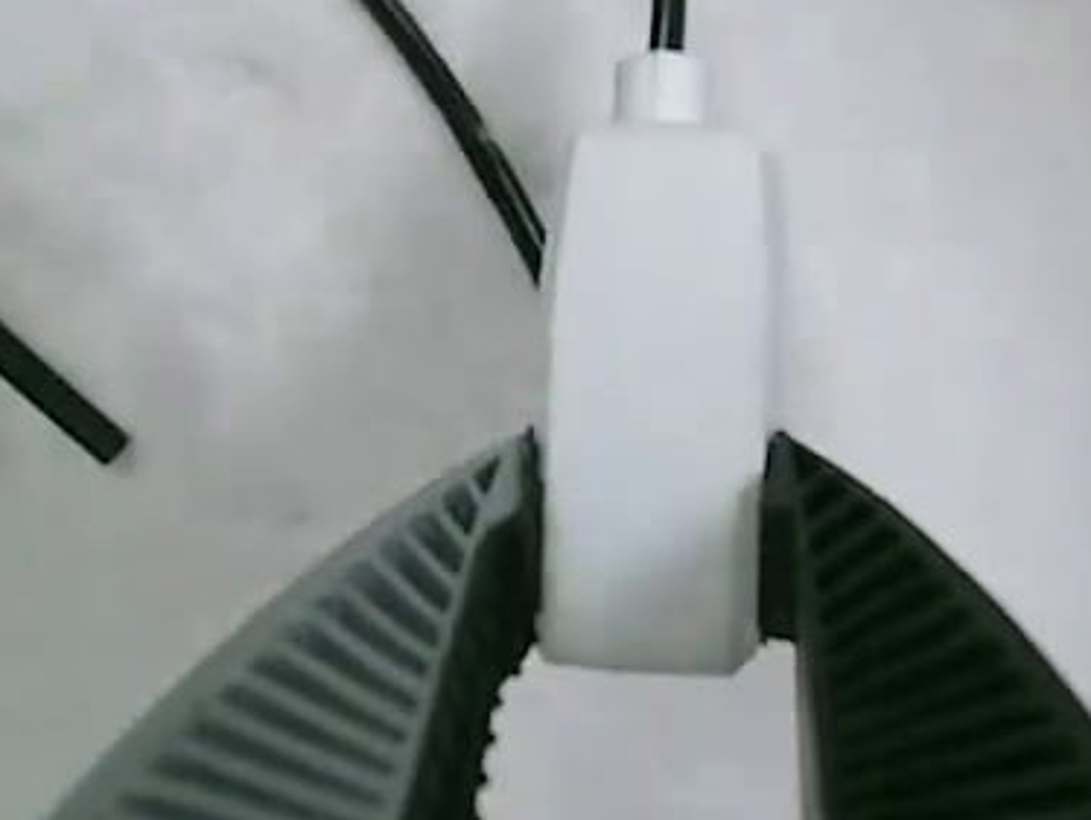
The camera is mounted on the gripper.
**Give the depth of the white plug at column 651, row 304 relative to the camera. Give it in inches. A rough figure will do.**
5 inches

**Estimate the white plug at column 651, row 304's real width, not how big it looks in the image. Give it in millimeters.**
21 millimeters

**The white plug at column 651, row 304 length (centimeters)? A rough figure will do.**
5 centimeters

